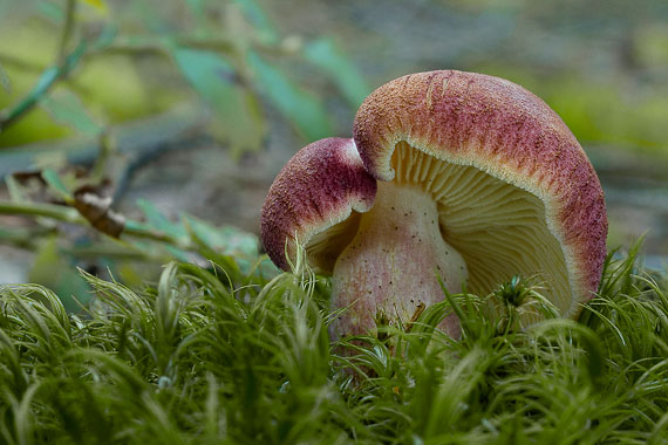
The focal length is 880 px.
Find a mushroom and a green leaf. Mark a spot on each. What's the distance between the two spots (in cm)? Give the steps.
Mushroom: pixel (442, 202), depth ≈ 19.2 cm
Green leaf: pixel (224, 97), depth ≈ 27.4 cm
Difference across the image ≈ 6.7 cm
Depth difference = 27.4 - 19.2 = 8.2 cm
Distance = √(difference across the image² + depth difference²) = √(6.7² + 8.2²) = 10.6 cm
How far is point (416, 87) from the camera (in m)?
0.168
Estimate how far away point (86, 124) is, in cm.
25.1
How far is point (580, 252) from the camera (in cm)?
16.9
